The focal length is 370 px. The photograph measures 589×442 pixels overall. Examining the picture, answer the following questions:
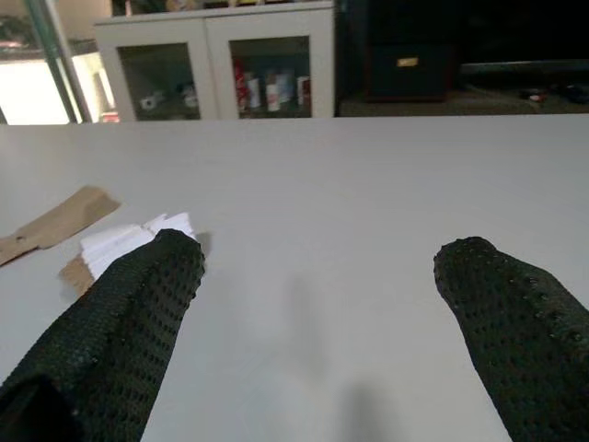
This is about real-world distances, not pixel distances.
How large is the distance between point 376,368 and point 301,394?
4.5 cm

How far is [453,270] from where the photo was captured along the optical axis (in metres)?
0.097

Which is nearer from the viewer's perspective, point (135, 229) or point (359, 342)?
point (359, 342)

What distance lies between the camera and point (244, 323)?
0.796ft

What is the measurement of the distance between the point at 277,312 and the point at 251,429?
0.258 feet

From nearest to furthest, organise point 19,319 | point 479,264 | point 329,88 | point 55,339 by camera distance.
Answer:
point 55,339
point 479,264
point 19,319
point 329,88

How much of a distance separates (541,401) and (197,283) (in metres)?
0.080

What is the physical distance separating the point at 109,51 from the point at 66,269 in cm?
97.2

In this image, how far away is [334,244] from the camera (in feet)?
1.012

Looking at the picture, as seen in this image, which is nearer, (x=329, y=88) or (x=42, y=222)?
(x=42, y=222)

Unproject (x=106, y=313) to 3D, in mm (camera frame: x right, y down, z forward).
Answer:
(-33, 17, 65)

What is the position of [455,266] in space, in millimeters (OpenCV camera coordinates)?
(43, 13, 96)

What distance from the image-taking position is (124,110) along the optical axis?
1.135 meters

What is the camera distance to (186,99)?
44.47 inches

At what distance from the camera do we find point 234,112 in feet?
3.560

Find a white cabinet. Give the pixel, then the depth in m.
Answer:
(221, 64), 1.027 m

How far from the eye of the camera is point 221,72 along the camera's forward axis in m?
1.039

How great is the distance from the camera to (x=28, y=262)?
32.5cm
